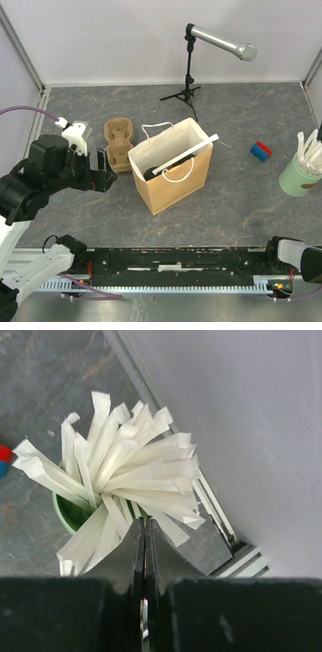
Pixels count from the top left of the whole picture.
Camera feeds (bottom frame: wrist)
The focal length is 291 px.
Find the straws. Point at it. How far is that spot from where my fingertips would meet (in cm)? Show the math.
Where the fingertips would meet: at (145, 524), depth ≈ 15.0 cm
Straws: at (127, 471), depth ≈ 28.1 cm
Ahead = object depth − fingertip depth = 28.1 − 15.0 = 13.1 cm
Right of the fingertips ≈ -1.9 cm
Down from the fingertips ≈ -3.7 cm
Distance = √(ahead² + right² + down²) = √(13.1² + (-1.9)² + (-3.7)²) = 13.7 cm
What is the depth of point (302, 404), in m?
0.262
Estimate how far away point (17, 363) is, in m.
0.413
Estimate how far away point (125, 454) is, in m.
0.259
